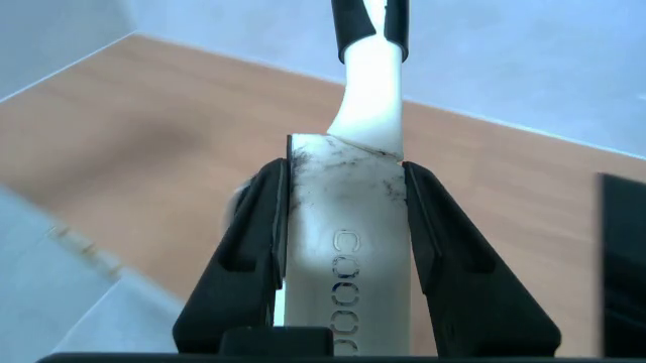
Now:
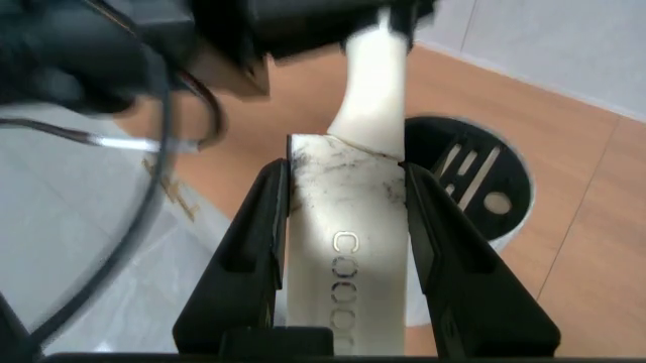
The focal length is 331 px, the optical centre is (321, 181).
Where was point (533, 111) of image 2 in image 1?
[419, 129]
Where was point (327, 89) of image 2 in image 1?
[233, 131]
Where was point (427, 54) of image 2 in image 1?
[326, 86]
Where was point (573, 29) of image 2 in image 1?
[437, 57]
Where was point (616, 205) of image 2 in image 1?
[489, 206]
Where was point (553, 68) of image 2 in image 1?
[430, 89]
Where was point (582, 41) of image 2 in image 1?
[446, 66]
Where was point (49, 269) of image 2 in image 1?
out of view
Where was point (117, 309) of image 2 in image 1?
out of view
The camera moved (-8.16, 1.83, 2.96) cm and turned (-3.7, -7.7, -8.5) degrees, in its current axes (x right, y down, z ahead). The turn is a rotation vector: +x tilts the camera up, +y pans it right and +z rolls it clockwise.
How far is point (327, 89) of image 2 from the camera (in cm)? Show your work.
In image 1: (233, 131)
Lens distortion: small
Corrected for the turn = (233, 131) rotated by (3.7, 7.7, 8.5) degrees = (288, 101)
Shift in x = 288 - 327 = -39 px
Pixels from centre = 288 - 321 = -33 px
Depth = (focal length * move right - pixels from centre * move ahead) / shift = (331 * (-8.16) - (-33) * 2.96) / (-39) = (-2700.96 - (-97.68)) / (-39) = -2603.28 / (-39) = 66.8 cm
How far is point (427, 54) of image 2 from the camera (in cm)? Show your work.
In image 1: (326, 86)
Lens distortion: small
Corrected for the turn = (326, 86) rotated by (3.7, 7.7, 8.5) degrees = (387, 66)
Shift in x = 387 - 427 = -40 px
Pixels from centre = 387 - 321 = 66 px
Depth = (focal length * move right - pixels from centre * move ahead) / shift = (331 * (-8.16) - 66 * 2.96) / (-40) = (-2700.96 - 195.36) / (-40) = -2896.32 / (-40) = 72.4 cm
